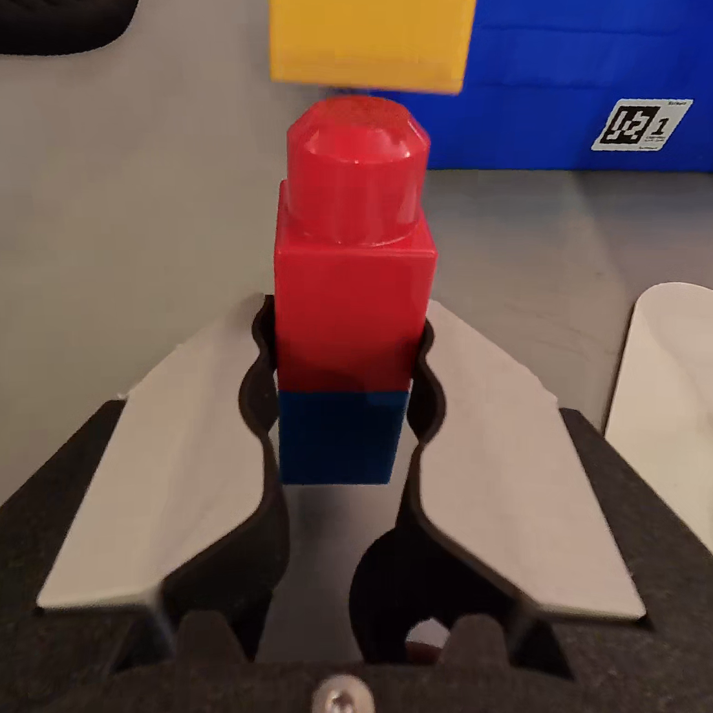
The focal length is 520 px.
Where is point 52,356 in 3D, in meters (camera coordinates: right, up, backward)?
(-0.118, 0.000, -0.197)

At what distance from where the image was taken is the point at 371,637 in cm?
15.4

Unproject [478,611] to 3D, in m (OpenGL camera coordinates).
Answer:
(0.015, -0.033, -0.068)

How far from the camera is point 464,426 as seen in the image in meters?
0.089

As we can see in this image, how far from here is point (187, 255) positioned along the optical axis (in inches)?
9.22

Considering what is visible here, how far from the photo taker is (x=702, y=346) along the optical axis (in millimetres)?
231

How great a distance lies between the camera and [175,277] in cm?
22.6

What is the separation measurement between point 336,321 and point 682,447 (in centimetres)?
16.3

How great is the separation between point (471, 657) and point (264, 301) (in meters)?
0.085

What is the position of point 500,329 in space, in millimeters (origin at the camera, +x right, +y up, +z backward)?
(62, 12, -229)

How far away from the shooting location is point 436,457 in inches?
3.24

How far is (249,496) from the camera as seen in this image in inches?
2.92

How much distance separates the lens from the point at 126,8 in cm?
33.7

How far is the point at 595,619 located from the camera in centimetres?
6.2
